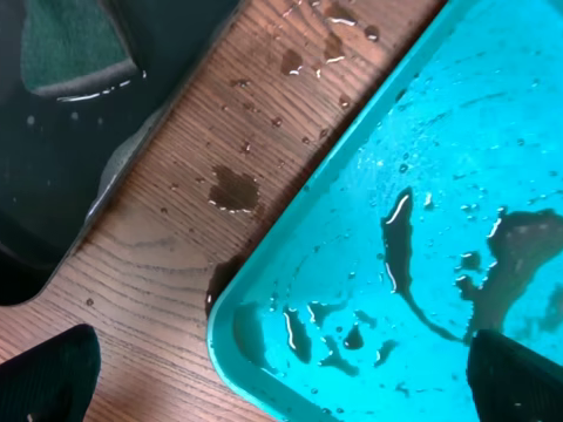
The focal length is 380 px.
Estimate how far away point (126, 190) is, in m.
0.223
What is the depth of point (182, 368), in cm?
24.4
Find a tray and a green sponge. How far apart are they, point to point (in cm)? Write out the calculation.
Tray: pixel (312, 258), depth ≈ 23.1 cm
Green sponge: pixel (72, 47), depth ≈ 18.8 cm
Difference across the image ≈ 16.5 cm
Depth difference = 23.1 - 18.8 = 4.3 cm
Total distance = √(difference across the image² + depth difference²) = √(16.5² + 4.3²) = 17.1 cm
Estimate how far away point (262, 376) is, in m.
0.242
